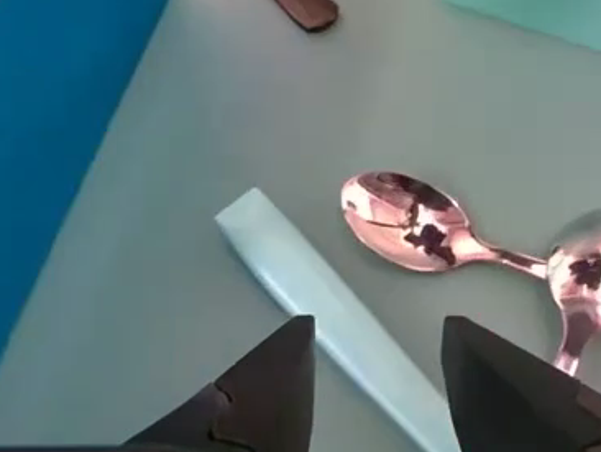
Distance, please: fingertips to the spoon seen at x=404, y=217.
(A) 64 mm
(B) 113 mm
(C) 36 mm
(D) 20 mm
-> A
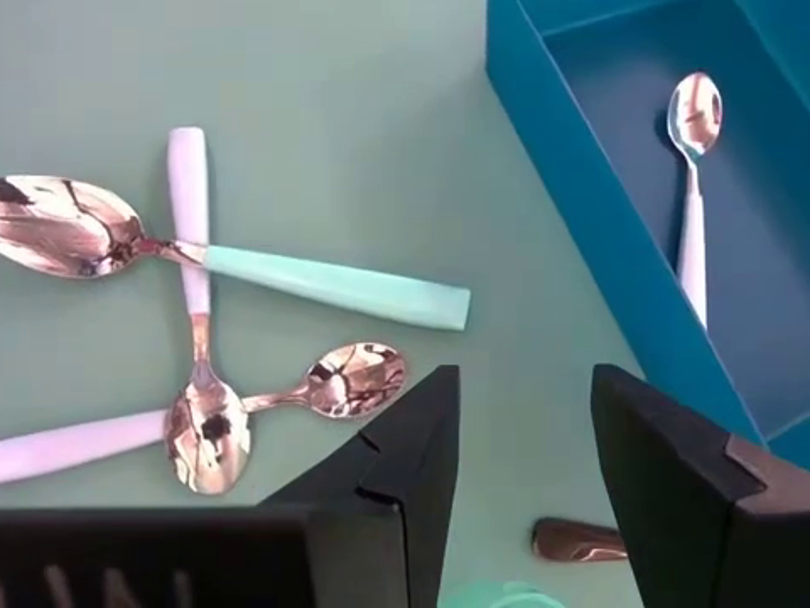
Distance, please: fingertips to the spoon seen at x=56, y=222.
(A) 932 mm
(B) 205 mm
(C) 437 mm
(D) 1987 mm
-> B
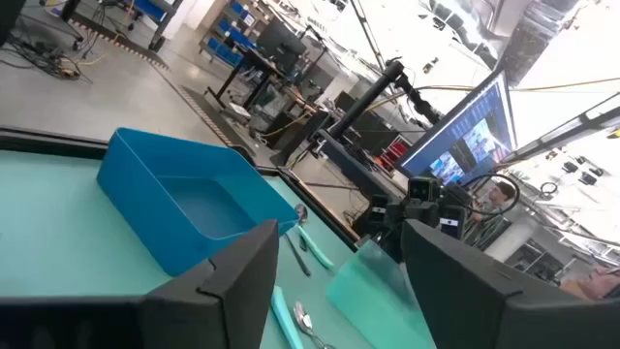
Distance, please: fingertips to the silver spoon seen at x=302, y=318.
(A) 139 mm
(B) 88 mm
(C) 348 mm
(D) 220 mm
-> C
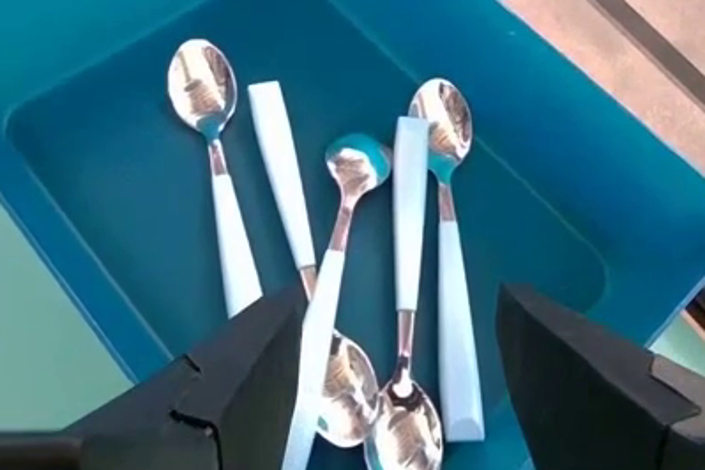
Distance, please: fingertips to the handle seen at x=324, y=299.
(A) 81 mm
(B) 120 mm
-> B
